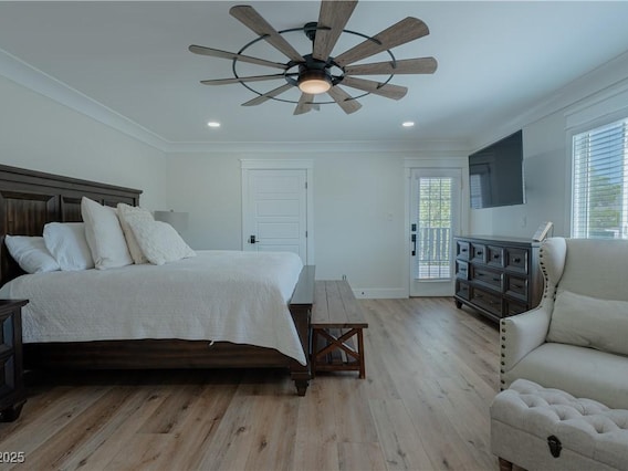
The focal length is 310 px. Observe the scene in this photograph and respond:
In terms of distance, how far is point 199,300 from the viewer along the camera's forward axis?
2133 mm

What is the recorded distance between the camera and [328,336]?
7.85ft

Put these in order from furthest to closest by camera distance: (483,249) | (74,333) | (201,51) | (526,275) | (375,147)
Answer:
1. (375,147)
2. (483,249)
3. (526,275)
4. (74,333)
5. (201,51)

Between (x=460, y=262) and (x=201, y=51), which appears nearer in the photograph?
(x=201, y=51)

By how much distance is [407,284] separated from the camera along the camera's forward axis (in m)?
4.92

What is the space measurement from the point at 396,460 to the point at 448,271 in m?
3.83

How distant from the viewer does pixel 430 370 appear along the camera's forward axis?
248 centimetres

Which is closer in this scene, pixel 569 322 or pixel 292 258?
pixel 569 322

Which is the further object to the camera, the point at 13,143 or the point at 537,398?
the point at 13,143

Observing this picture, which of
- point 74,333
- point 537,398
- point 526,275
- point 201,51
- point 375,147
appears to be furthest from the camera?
point 375,147

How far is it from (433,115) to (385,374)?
2862 mm

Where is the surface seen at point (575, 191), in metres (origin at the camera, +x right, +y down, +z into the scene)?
(2.48, -0.41, 2.96)

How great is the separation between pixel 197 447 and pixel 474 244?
3.58m

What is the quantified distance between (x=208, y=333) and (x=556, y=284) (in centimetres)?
233

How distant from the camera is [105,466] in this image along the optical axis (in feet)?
5.04

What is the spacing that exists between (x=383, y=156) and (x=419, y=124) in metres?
0.96

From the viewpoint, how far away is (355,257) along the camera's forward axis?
492cm

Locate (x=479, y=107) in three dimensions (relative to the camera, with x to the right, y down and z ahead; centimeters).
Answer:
(180, -138, 340)

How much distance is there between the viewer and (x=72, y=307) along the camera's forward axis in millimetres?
2118

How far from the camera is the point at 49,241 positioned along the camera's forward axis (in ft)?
7.76

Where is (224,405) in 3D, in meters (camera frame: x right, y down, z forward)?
(-0.58, 1.11, 2.06)

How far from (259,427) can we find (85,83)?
3089 millimetres

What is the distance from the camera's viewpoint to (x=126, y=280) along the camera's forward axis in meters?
2.18
